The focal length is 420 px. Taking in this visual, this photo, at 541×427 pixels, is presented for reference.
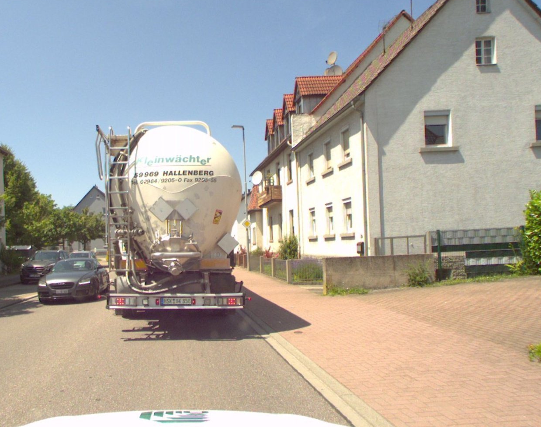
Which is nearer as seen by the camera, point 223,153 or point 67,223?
point 223,153

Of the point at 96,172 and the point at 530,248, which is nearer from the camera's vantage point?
the point at 96,172

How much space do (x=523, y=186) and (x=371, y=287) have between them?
8437 mm

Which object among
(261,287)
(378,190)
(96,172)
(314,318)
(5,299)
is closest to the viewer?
(96,172)

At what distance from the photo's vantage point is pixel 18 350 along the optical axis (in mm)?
5709

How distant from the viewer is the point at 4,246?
2397cm

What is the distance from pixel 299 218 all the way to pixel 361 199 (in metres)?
7.89

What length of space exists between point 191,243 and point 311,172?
1747 cm

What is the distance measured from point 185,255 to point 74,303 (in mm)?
6613

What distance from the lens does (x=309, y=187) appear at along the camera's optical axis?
23.6 metres

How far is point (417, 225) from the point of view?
17.2 m

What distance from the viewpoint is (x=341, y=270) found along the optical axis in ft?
41.8

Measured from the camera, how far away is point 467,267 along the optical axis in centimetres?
1360

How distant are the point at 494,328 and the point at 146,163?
19.6ft

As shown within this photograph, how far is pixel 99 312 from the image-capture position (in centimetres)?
946

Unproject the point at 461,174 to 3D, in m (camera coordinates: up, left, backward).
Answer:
(1.29, -6.52, -17.63)

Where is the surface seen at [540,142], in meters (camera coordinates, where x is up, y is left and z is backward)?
(2.39, -9.15, -18.14)

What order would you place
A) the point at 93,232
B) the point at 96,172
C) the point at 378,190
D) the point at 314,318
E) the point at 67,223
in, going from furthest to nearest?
the point at 93,232 > the point at 67,223 > the point at 378,190 > the point at 314,318 > the point at 96,172

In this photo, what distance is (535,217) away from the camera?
13.5m

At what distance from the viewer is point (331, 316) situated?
29.6ft

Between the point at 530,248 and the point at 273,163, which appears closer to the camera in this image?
the point at 530,248

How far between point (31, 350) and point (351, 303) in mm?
7212

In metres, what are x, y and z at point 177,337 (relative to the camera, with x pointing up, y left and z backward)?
(-2.10, 1.62, -7.01)
